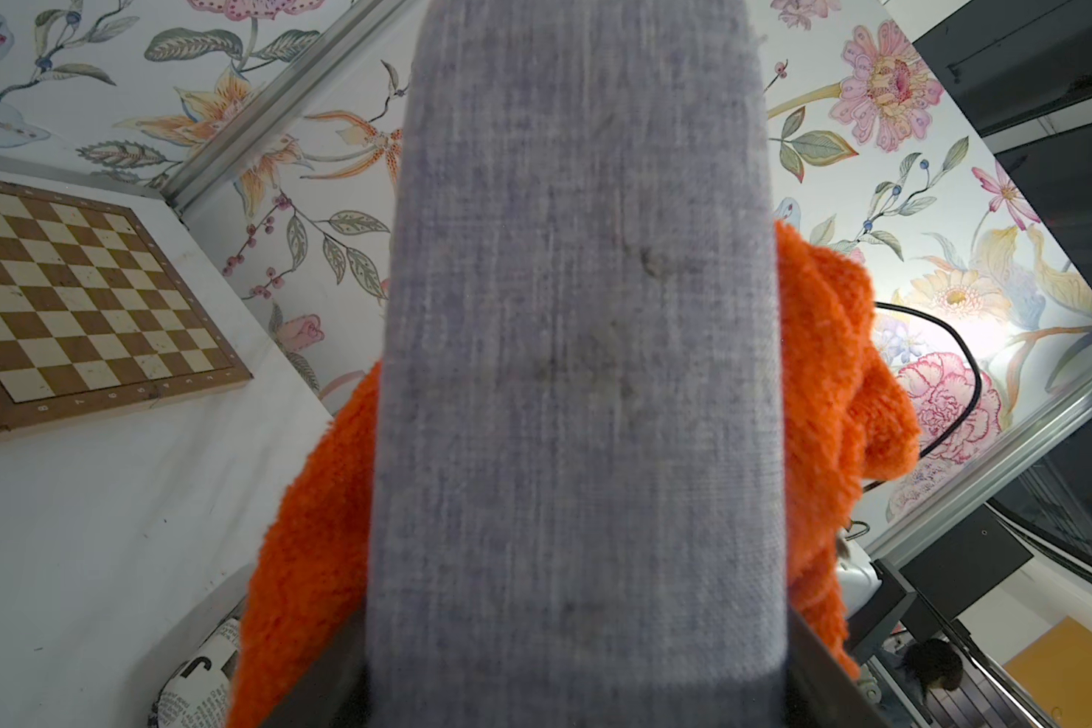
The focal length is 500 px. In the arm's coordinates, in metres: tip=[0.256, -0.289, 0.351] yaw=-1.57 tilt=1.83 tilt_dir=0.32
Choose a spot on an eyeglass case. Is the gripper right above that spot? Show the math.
Eyeglass case: at (576, 338)
Going straight down, the gripper lands at: (573, 591)
Error right in the picture ≈ -0.036 m
Error up in the picture ≈ -0.024 m, after correcting for the viewing angle (in raw pixels, the point is above the landing spot)
Picture right, in the arm's axes = (cos(yaw), sin(yaw)) = (cos(-1.57), sin(-1.57)) = (0.001, -1.000)
Picture up, in the arm's axes = (-sin(yaw), cos(yaw)) = (1.000, 0.001)
Move = error right × picture right + error up × picture up = -0.036 × (0.001, -1.000) + (-0.024) × (1.000, 0.001) = (-0.024, 0.036) m
New position = tip + move = (0.256, -0.289) + (-0.024, 0.036) = (0.232, -0.253) m
Length of the move = √((-0.024)² + 0.036²) = 0.043 m
Lined up (within 0.02 m)? 0.043 ≥ 0.02, so no
